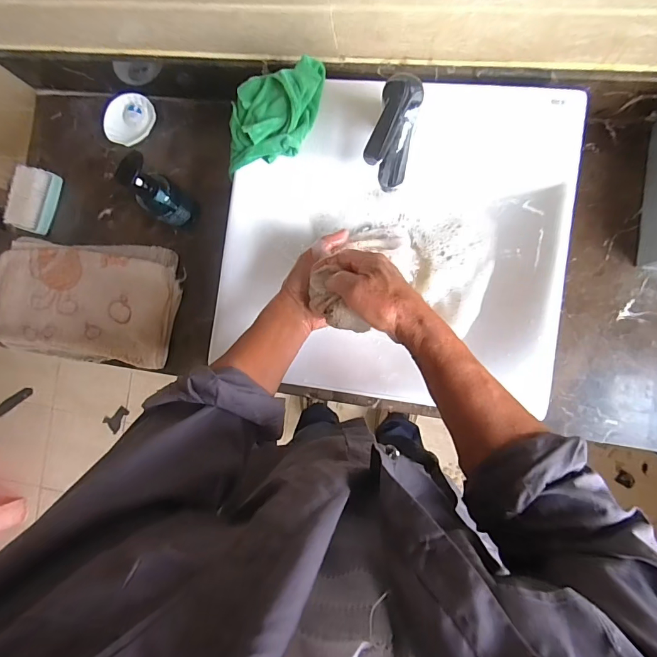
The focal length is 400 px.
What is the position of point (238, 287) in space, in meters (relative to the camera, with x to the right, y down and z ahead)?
(-0.138, -0.063, 0.620)

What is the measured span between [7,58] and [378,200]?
2.605 ft

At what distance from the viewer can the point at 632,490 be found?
4.054 ft

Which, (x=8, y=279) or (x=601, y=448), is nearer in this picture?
(x=8, y=279)

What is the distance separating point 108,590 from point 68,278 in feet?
2.48

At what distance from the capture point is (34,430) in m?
1.80

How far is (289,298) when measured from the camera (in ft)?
1.72

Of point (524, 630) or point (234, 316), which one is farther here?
point (234, 316)

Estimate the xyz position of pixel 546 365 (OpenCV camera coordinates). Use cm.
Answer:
(28.3, 4.9, 52.3)

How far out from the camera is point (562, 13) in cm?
48.8

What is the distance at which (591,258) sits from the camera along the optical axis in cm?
64.6

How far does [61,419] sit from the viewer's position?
1.78 m

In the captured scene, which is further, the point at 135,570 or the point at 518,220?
the point at 518,220

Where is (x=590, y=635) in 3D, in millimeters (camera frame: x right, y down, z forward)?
(129, 151, 198)

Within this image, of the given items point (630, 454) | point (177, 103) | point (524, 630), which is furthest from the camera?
point (630, 454)

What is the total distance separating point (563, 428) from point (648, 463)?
2.831ft

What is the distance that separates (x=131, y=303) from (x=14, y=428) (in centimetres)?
166.3

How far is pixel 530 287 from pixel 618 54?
0.33 meters

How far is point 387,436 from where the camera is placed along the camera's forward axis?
3.919 feet

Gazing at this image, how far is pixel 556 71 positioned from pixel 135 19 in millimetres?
643

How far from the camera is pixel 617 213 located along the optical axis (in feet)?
2.13

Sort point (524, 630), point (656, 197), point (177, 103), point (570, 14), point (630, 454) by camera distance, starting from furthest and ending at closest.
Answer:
point (630, 454) > point (177, 103) > point (656, 197) > point (570, 14) > point (524, 630)

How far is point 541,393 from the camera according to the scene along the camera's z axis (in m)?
0.52
